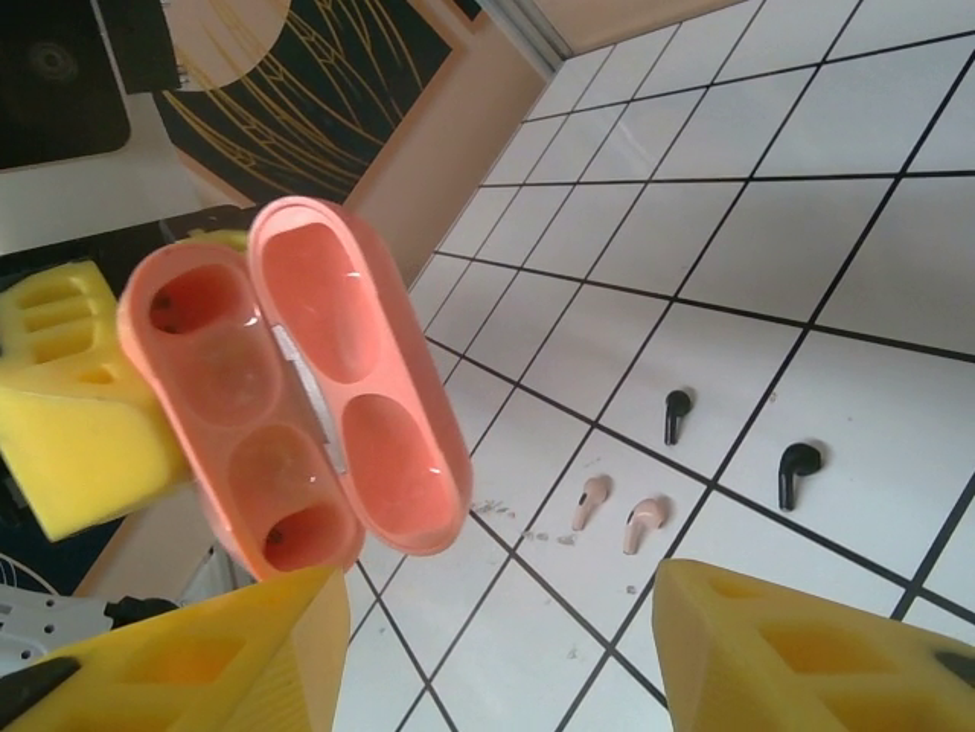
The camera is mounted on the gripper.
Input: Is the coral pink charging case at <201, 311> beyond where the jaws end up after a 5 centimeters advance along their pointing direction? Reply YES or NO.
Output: NO
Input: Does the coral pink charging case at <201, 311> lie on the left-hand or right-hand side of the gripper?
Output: left
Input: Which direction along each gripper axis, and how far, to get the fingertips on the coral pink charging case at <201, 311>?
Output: left by 5.1 centimeters, then up by 3.6 centimeters, then forward by 2.7 centimeters
